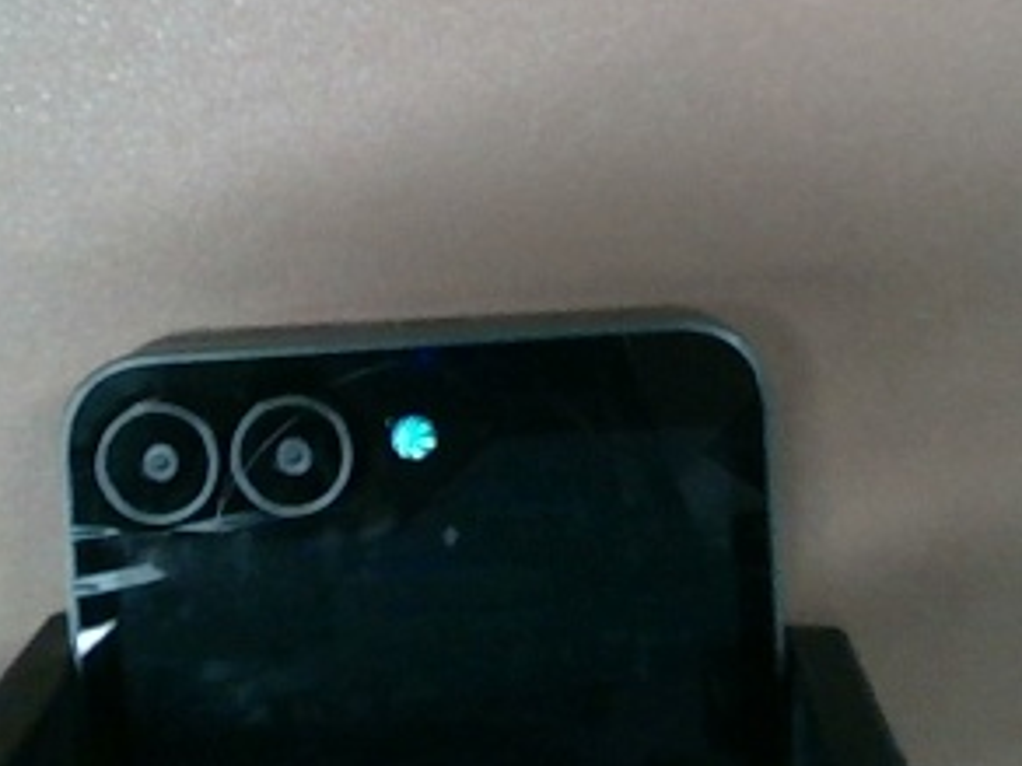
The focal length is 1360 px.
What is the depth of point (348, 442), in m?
0.138
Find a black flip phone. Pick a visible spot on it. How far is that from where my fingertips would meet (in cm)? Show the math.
Where the fingertips would meet: pixel (458, 676), depth ≈ 16.4 cm
Black flip phone: pixel (425, 613), depth ≈ 14.0 cm
Forward = object depth − fingertip depth = 14.0 − 16.4 = -2.4 cm
Right of the fingertips ≈ -0.2 cm
Down from the fingertips ≈ -1.5 cm
Straight-line distance = √(forward² + right² + down²) = √((-2.4)² + (-0.2)² + (-1.5)²) = 2.8 cm
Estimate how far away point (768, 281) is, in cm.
15.4
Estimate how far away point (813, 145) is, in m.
0.153
